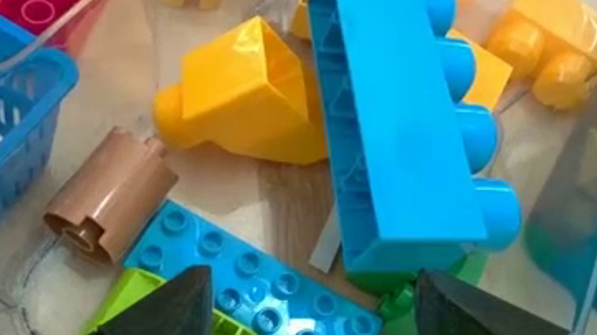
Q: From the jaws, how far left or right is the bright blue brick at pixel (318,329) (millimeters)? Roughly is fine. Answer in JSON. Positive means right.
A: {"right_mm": 9}
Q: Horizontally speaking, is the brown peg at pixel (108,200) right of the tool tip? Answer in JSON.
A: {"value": false}
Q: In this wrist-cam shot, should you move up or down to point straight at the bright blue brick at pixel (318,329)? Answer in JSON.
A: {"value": "down"}
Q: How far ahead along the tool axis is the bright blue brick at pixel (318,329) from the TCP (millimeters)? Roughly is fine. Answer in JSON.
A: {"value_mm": 76}
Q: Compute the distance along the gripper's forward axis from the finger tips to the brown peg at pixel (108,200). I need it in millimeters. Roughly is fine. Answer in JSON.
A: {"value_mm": 77}
